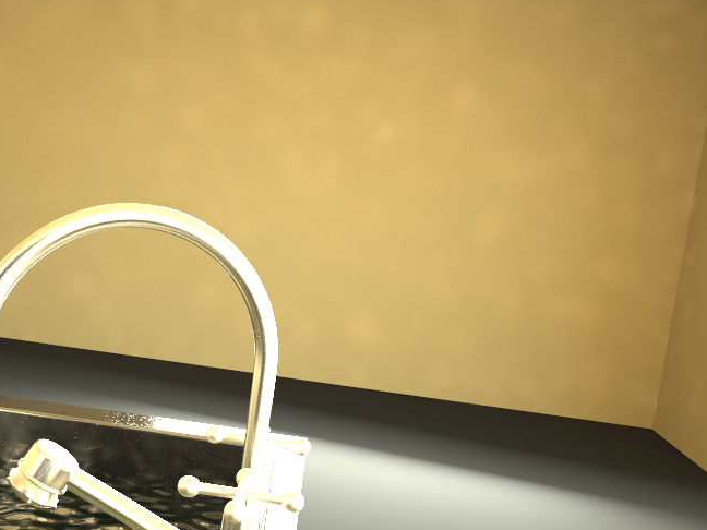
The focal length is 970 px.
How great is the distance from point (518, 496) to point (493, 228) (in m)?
2.13

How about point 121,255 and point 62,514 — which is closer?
point 62,514

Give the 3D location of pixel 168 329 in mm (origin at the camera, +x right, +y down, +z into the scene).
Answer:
(-1163, 408, 6016)

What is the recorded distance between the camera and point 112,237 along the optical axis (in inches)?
235

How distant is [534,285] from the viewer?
19.8 feet

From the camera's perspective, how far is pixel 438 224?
5.98m

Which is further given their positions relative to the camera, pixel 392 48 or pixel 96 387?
pixel 392 48

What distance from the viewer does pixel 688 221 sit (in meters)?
6.01

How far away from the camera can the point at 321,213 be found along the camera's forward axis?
5968 millimetres

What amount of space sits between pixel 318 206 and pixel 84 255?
1.49 metres

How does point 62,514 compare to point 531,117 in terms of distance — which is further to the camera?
point 531,117

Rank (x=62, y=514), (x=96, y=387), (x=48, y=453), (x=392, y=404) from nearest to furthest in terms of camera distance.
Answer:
(x=48, y=453) → (x=62, y=514) → (x=96, y=387) → (x=392, y=404)

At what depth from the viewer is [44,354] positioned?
5.68 m

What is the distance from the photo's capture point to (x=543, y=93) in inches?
233

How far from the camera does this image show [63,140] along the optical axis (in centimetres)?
590

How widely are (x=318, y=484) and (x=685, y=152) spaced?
10.9ft

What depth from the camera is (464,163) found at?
595 cm

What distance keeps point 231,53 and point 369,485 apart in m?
2.96

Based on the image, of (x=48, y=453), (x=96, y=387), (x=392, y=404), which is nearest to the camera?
(x=48, y=453)

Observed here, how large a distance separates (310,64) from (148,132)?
107cm

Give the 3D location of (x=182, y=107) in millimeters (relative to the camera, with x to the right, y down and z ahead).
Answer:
(-1048, -967, 5900)

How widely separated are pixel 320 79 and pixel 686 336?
2.65m

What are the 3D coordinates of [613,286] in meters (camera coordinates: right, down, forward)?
(1.59, 0.13, 6.03)
